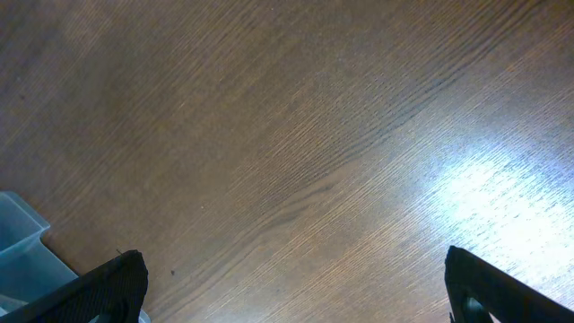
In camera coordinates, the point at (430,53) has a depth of 0.28 m.
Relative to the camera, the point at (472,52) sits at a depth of 0.28 m.
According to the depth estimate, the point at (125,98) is 0.31 m from the camera.
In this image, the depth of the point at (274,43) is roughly 0.29 m.
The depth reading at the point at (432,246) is 0.32 m.
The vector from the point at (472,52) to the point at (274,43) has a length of 0.19 m.
